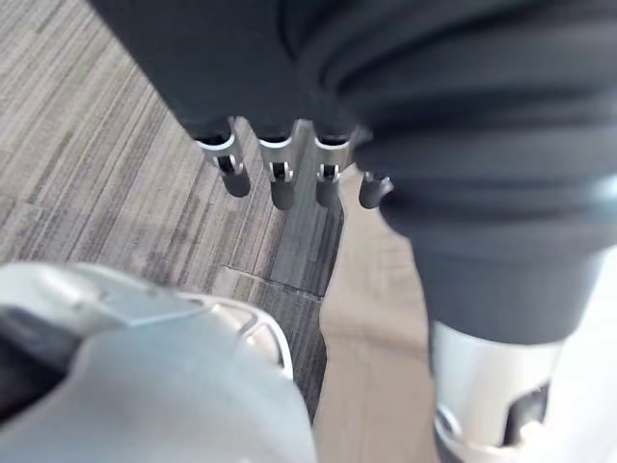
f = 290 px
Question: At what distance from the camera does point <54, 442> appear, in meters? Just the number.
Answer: 0.117

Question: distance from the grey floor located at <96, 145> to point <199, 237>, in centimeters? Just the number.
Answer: 22.5

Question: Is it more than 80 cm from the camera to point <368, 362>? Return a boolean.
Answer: false

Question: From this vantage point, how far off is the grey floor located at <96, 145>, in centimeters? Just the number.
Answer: 49.1

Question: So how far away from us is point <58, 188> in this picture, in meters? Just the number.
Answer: 0.460

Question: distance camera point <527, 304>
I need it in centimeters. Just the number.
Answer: 5.3

